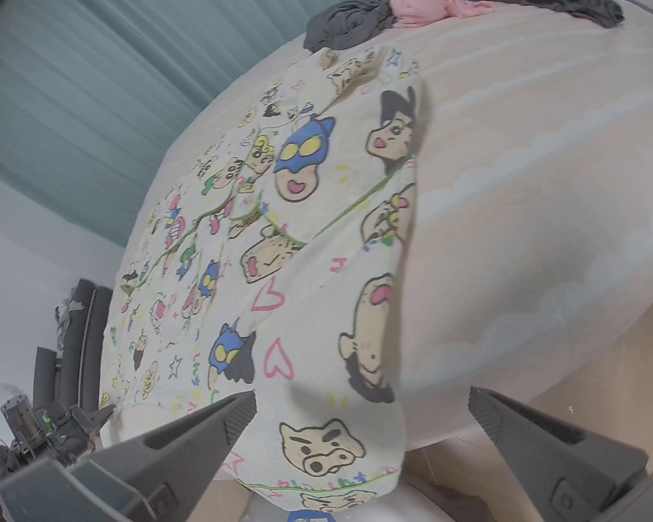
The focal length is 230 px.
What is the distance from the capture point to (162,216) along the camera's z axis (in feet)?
1.427

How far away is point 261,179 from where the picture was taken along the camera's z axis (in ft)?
0.750

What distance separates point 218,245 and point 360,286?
168 mm

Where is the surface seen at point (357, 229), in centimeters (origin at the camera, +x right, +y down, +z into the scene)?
(1.6, -1.7, 12.3)

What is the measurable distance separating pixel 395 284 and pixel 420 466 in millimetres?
500

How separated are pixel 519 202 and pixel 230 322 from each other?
19.2 cm

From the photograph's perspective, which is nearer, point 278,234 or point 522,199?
point 522,199

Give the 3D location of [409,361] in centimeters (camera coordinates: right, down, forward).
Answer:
(3.6, 4.4, 8.9)

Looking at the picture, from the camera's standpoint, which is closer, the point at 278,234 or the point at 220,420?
the point at 220,420

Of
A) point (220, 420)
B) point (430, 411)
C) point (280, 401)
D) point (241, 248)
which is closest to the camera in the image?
point (220, 420)

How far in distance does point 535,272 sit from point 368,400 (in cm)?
9.3

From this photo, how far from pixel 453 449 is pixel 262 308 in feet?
1.607

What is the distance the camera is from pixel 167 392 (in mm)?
177

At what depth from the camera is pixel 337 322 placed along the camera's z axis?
0.101 m

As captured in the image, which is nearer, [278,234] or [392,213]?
[392,213]

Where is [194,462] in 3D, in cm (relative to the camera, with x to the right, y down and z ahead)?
(-4.1, 5.6, 4.6)

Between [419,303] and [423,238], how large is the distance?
34 mm

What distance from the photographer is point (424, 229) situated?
0.112 metres

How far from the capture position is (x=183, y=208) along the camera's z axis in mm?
343

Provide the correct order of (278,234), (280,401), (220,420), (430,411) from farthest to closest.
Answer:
(278,234) → (280,401) → (430,411) → (220,420)

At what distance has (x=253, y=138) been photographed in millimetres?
302

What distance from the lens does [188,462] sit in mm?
44

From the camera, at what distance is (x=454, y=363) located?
0.266ft
